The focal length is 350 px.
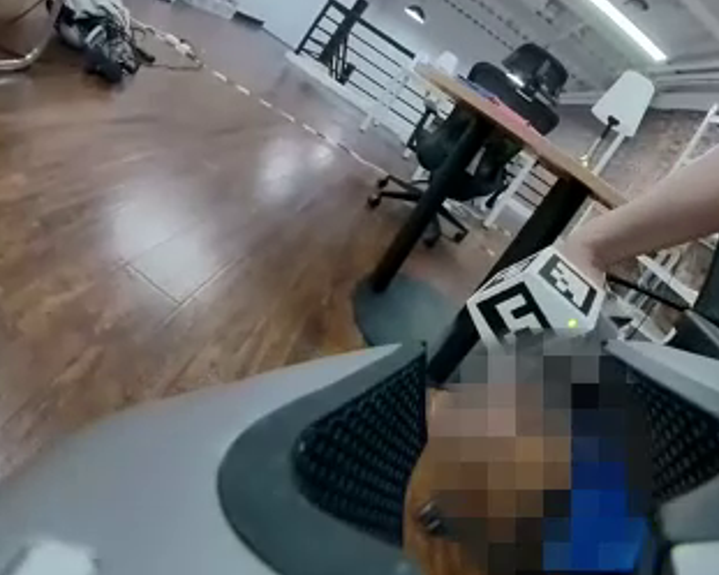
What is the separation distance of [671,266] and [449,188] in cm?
231.5

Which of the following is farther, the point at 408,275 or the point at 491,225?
the point at 491,225

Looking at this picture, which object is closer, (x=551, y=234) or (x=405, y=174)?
(x=551, y=234)

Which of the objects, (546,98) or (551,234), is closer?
(551,234)

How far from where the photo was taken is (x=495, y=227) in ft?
9.380

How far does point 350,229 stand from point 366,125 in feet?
7.025

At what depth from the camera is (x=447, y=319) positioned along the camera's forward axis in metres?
1.352

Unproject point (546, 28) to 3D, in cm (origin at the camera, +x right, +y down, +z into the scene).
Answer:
(242.5, -365.7, 352.4)

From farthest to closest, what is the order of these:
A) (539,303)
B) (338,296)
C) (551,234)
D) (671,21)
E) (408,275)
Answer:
(671,21)
(408,275)
(338,296)
(551,234)
(539,303)

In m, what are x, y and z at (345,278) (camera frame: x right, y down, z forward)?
(-0.048, -0.031, 1.270)

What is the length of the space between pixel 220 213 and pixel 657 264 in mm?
2633

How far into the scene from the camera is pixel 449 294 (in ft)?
4.986

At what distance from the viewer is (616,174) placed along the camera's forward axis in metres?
3.362

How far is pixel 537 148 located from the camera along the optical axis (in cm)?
50.4

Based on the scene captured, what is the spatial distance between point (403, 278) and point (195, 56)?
2.099 meters

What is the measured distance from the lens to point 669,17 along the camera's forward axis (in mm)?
1786

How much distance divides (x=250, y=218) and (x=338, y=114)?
235.4 centimetres

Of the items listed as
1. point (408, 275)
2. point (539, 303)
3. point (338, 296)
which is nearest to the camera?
point (539, 303)

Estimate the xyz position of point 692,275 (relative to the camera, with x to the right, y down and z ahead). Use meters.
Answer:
(2.483, 0.093, 1.915)

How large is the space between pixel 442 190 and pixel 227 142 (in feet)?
3.430

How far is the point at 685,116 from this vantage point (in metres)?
2.356

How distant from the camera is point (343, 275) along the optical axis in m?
1.281

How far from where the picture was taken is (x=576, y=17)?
2.982m
